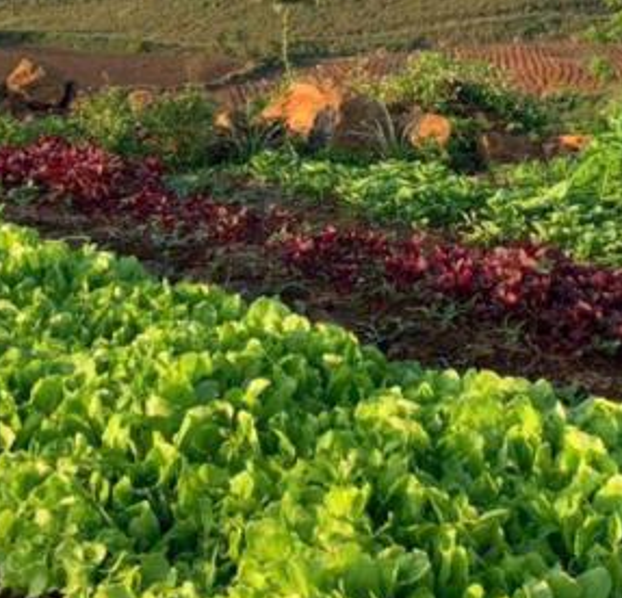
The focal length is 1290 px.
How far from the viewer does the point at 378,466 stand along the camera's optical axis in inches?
105

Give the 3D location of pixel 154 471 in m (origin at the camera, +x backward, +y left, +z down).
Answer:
(-2.85, 0.34, 0.37)

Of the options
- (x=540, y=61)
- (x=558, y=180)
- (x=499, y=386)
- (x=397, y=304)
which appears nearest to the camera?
(x=499, y=386)

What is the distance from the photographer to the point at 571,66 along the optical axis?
19.5 metres

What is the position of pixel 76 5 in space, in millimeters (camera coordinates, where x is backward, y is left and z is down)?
(-40617, 7457, -9348)

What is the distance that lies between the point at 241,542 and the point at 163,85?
16.1m

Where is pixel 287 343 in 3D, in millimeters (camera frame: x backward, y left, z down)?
(-3482, 63, 117)

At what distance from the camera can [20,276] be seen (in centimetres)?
438

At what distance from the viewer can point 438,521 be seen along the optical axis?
8.15 feet

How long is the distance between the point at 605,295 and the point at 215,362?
1.96 metres

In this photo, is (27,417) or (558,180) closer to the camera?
(27,417)

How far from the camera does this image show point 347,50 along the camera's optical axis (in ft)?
98.1

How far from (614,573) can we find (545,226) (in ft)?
13.0

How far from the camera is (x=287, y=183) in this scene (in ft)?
26.2

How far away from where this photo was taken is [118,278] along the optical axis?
441 centimetres

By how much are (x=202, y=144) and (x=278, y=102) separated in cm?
152

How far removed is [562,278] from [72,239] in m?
2.54

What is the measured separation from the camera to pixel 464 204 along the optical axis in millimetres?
6879

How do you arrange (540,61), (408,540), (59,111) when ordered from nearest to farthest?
(408,540) < (59,111) < (540,61)

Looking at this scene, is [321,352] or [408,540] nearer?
[408,540]

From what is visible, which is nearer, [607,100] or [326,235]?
[326,235]

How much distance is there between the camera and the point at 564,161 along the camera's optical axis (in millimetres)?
8059

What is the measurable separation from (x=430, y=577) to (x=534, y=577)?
0.19 m
